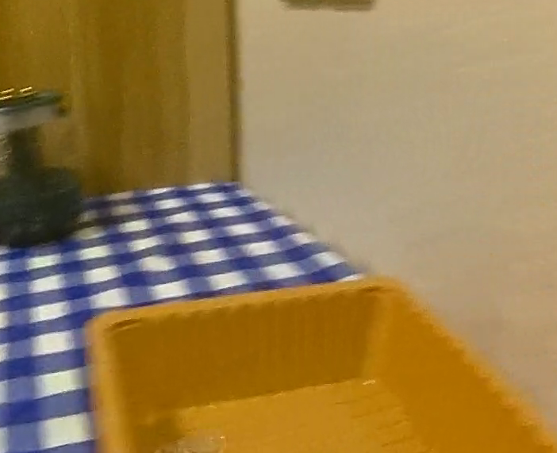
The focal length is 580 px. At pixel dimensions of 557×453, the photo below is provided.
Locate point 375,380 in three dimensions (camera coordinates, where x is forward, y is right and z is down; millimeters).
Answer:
(393, 68, 102)

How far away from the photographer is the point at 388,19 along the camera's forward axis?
47.0cm

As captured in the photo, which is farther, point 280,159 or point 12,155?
point 280,159

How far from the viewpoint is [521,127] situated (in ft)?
1.186

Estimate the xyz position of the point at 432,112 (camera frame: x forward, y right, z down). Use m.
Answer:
(0.443, 0.119, -0.089)

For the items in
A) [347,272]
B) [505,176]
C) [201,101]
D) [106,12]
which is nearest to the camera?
[505,176]

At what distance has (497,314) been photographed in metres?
0.400

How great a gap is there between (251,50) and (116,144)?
0.681ft

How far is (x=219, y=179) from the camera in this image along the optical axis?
2.659ft

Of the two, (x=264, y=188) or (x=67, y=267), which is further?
(x=264, y=188)

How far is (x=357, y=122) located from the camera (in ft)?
1.778

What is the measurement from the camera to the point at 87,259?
1.901 feet

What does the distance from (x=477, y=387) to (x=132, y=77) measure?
56.7 cm

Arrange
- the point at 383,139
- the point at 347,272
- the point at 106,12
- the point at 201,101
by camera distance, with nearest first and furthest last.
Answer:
the point at 383,139
the point at 347,272
the point at 106,12
the point at 201,101

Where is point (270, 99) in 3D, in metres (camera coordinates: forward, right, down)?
(0.696, -0.006, -0.150)

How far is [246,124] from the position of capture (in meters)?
0.772

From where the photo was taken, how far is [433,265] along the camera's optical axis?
1.526 feet

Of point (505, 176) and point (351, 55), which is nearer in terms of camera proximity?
point (505, 176)

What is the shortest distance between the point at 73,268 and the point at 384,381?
1.074 ft

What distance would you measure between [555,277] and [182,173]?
21.15 inches

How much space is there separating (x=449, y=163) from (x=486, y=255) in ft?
0.241

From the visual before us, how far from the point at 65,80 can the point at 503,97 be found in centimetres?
51.1

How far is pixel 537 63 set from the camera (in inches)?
13.36
